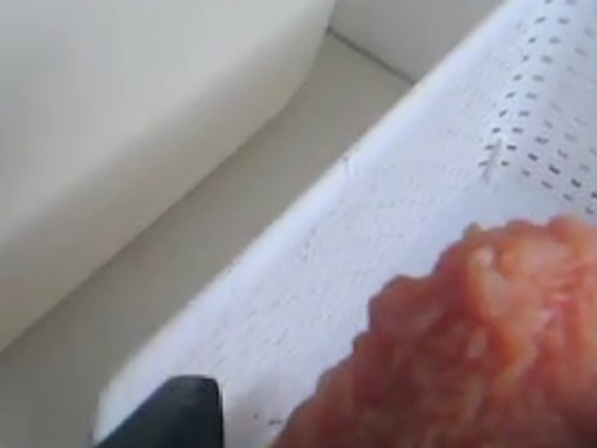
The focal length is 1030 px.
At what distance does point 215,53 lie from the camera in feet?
0.88

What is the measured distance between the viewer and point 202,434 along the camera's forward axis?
0.371 feet

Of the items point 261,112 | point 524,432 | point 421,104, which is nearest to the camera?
point 524,432

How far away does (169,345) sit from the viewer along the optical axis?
0.20m

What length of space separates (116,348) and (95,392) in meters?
0.01

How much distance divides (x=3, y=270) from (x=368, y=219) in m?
0.09

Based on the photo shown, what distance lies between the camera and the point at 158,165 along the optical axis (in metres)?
0.29

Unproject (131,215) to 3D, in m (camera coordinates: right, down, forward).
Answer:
(-0.045, -0.003, 0.294)

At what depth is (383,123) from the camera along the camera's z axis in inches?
9.57

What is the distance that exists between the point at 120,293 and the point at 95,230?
1.22 inches

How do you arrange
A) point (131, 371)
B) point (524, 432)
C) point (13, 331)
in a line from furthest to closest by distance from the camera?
1. point (13, 331)
2. point (131, 371)
3. point (524, 432)

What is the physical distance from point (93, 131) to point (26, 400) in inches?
3.22

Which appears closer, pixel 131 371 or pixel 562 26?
pixel 131 371

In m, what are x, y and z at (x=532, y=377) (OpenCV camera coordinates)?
(0.024, 0.016, 0.104)

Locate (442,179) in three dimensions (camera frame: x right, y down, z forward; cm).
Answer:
(4.5, -1.4, 32.1)

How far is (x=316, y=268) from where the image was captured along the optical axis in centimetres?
25.0

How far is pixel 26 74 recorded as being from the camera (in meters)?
0.20

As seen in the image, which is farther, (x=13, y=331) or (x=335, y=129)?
(x=335, y=129)

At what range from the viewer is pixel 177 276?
1.024 feet

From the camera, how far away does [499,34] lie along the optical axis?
0.28 metres

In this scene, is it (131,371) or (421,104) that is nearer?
(131,371)

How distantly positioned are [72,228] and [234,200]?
0.08 metres

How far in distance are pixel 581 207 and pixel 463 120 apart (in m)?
0.07
